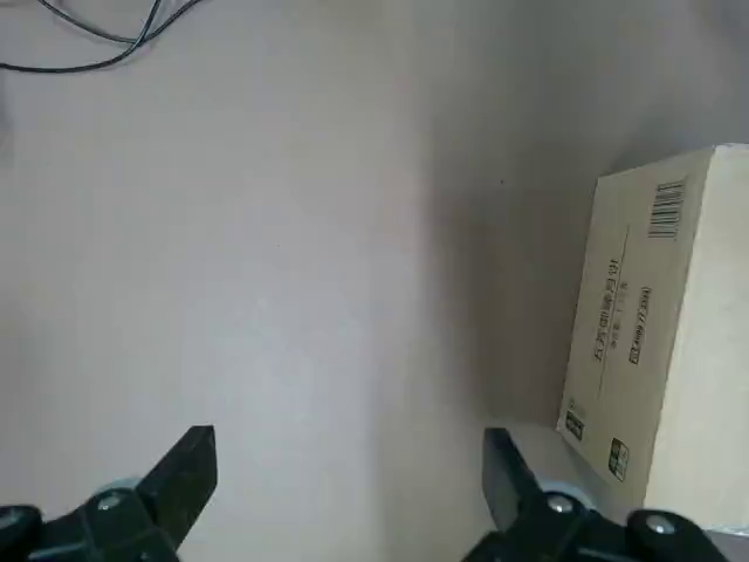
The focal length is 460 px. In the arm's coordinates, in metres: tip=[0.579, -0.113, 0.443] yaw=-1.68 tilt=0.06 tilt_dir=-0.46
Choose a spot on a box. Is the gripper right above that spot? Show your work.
Box: at (657, 403)
Going straight down, the gripper lands at: (369, 302)
Error right in the image ≈ 0.266 m
Error up in the image ≈ -0.074 m
Image right, in the arm's axes = (cos(yaw), sin(yaw)) = (cos(-1.68), sin(-1.68)) = (-0.109, -0.994)
Image up, in the arm's axes = (-sin(yaw), cos(yaw)) = (0.994, -0.109)
Move = error right × image right + error up × image up = 0.266 × (-0.109, -0.994) + (-0.074) × (0.994, -0.109) = (-0.103, -0.256) m
Target = tip + move = (0.579, -0.113) + (-0.103, -0.256) = (0.476, -0.369) m
Length of the move = √((-0.103)² + (-0.256)²) = 0.276 m
Lined up (within 0.02 m)? 0.276 ≥ 0.02, so no
